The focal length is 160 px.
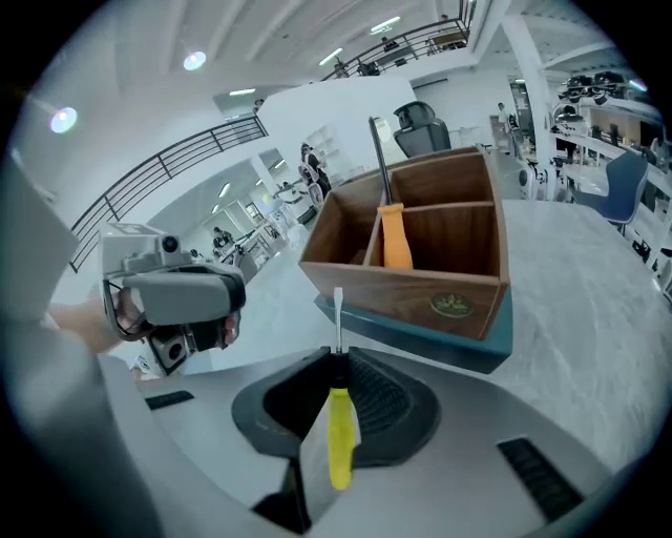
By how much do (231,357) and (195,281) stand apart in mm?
392

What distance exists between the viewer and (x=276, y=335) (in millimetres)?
325

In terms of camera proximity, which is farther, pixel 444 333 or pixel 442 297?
pixel 444 333

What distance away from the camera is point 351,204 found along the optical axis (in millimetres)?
213

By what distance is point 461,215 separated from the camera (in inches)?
3.94

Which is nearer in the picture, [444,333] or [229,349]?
[444,333]

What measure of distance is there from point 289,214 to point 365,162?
3.576 meters

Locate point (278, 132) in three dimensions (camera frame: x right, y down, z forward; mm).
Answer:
(-1658, -3763, 3356)

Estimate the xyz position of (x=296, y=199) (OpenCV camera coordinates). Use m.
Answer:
(-1.103, -1.843, 3.789)

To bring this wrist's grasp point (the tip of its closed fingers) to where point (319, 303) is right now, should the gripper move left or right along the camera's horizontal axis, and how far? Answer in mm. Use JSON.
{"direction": "left", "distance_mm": 23}

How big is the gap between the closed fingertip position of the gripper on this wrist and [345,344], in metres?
0.150

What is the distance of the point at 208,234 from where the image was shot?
4235 millimetres

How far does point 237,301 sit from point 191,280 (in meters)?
0.031

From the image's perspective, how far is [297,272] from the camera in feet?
1.633

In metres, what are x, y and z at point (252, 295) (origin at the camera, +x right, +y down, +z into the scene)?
(-0.318, 0.091, 0.533)

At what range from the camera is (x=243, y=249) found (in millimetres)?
1188

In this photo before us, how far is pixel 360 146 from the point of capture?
300.5 centimetres

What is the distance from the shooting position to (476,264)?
0.118 m

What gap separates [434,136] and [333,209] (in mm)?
1148

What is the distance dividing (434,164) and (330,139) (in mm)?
4239

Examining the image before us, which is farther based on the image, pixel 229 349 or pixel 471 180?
pixel 229 349

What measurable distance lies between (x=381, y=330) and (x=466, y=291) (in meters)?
0.114

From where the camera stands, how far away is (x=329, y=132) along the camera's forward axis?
3.004 m

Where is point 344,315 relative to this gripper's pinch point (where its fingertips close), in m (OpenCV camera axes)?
(0.014, 0.007, 0.101)

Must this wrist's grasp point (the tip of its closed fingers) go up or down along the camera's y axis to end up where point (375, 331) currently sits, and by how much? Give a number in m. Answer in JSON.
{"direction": "down", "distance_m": 0.024}

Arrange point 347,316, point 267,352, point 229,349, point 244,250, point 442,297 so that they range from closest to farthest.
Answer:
point 442,297
point 347,316
point 267,352
point 229,349
point 244,250

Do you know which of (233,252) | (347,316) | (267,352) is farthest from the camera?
(233,252)
